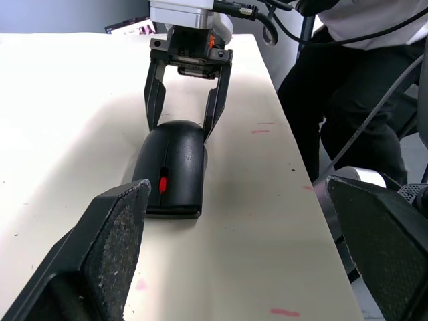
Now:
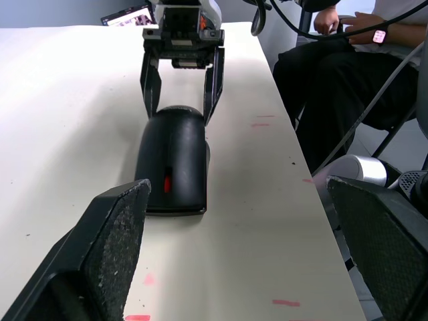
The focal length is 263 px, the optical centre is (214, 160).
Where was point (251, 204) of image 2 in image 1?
[249, 210]
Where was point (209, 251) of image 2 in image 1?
[205, 256]
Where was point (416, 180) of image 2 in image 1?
[417, 194]
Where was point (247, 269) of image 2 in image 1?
[244, 275]
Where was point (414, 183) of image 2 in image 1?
[415, 196]
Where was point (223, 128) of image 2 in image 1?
[223, 134]
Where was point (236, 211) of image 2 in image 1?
[234, 216]
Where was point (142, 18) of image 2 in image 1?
[146, 29]
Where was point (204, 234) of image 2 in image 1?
[200, 239]
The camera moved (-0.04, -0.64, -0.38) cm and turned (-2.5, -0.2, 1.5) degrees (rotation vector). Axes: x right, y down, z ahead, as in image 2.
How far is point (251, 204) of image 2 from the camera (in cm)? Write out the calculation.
Same point in image 1: (249, 210)
Lens distortion: small
With the camera's turn undone = (249, 210) rotated by (2.5, 0.2, -1.5) degrees = (251, 197)
Disparity in y = 197 - 204 = -7 px, too small to triangulate
Depth ≈ 21.3 cm
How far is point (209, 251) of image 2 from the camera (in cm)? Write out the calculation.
Same point in image 1: (205, 256)
Lens distortion: small
With the camera's turn undone = (205, 256) rotated by (2.5, 0.2, -1.5) degrees = (208, 243)
Disparity in y = 243 - 251 = -8 px, too small to triangulate
Depth ≈ 18.3 cm
